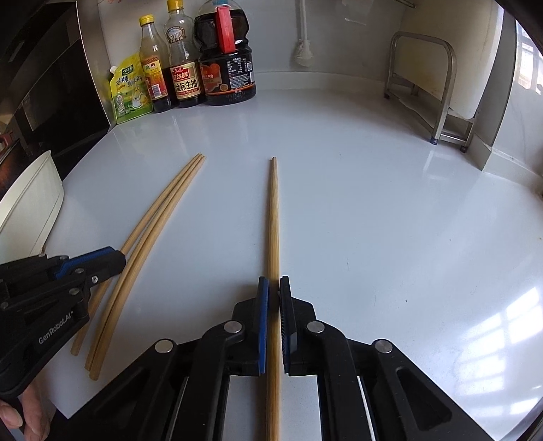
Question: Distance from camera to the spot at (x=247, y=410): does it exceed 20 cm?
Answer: No.

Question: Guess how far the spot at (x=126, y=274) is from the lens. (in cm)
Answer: Estimated at 13.5 cm.

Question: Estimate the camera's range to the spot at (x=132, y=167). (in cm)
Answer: Roughly 24.7 cm from the viewpoint.

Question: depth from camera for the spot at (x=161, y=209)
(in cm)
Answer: About 17.7 cm.

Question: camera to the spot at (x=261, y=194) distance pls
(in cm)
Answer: Around 18.5 cm.

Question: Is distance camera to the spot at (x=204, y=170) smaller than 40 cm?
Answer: Yes.

